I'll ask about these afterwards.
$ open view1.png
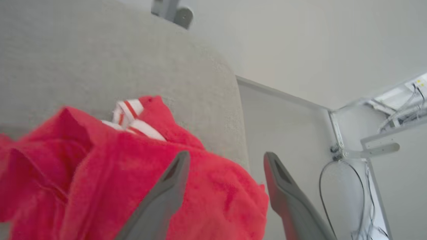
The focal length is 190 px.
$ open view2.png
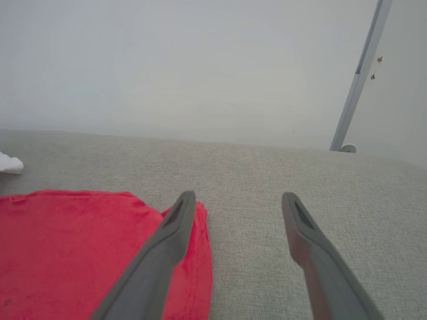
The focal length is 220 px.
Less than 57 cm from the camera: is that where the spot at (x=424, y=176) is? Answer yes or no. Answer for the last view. yes
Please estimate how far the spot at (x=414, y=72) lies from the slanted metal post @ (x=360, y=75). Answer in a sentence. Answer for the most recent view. The real-world distance between the spot at (x=414, y=72) and the slanted metal post @ (x=360, y=75) is approximately 12.4 cm.
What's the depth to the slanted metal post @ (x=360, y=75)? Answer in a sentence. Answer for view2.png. Seen from the camera, the slanted metal post @ (x=360, y=75) lies at a depth of 45.8 cm.
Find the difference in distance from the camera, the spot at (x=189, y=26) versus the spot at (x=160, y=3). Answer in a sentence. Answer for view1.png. From the viewpoint, the spot at (x=189, y=26) is farther than the spot at (x=160, y=3) by approximately 10.4 cm.
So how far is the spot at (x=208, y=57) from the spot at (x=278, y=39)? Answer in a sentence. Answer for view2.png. The distance of the spot at (x=208, y=57) from the spot at (x=278, y=39) is about 14.5 cm.
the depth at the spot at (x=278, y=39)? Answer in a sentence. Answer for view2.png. The depth of the spot at (x=278, y=39) is 42.1 cm.
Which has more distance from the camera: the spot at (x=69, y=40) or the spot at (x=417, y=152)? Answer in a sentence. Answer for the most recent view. Between the spot at (x=417, y=152) and the spot at (x=69, y=40), the object deeper in the scene is the spot at (x=417, y=152).
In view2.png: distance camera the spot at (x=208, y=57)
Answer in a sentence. The camera sees the spot at (x=208, y=57) at a depth of 45.8 cm.
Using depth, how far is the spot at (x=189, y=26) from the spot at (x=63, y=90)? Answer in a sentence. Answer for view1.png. The spot at (x=189, y=26) and the spot at (x=63, y=90) are 43.3 cm apart.
